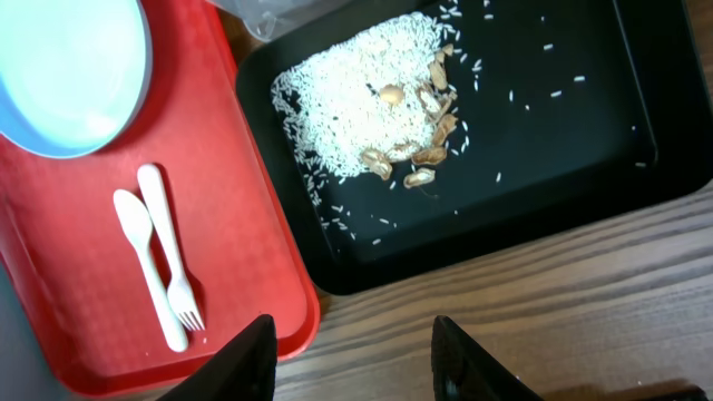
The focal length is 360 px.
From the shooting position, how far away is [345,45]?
270 millimetres

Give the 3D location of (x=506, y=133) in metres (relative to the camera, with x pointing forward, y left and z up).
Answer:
(0.262, -0.111, 0.048)

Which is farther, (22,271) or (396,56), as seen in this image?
(22,271)

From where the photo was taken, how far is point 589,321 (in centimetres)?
27.5

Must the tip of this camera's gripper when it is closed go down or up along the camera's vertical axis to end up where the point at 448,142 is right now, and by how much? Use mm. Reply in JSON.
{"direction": "up", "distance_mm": 78}

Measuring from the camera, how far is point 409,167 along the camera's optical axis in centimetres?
27.8

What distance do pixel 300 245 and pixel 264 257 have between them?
2.14 inches

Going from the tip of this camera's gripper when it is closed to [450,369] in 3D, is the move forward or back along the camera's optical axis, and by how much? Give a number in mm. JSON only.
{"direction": "back", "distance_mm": 18}

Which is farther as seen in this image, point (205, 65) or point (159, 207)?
point (159, 207)

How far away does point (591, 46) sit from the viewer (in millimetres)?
244

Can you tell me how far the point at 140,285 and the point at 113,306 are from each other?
0.043m

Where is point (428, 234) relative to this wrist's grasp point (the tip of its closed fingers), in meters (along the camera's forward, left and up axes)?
(0.190, -0.059, 0.007)

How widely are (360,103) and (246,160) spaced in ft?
0.351

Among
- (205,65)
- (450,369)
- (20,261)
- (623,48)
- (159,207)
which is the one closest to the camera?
(450,369)

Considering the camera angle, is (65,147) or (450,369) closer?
(450,369)

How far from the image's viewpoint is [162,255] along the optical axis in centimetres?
33.2

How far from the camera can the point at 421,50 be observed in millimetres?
261

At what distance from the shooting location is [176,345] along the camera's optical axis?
33.8cm

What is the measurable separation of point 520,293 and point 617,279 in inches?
2.72

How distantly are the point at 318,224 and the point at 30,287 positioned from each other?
12.27 inches

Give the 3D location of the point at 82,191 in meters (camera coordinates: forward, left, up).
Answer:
(0.337, 0.254, 0.008)

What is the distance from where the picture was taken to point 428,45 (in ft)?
0.852

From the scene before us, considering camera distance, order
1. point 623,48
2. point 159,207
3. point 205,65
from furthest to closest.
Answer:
point 159,207
point 205,65
point 623,48

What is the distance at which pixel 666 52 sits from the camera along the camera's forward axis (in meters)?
0.221

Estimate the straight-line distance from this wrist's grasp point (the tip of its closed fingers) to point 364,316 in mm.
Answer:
223

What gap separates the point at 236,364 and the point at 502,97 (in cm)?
25.4

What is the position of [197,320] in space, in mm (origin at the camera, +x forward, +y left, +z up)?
(334, 144, -112)
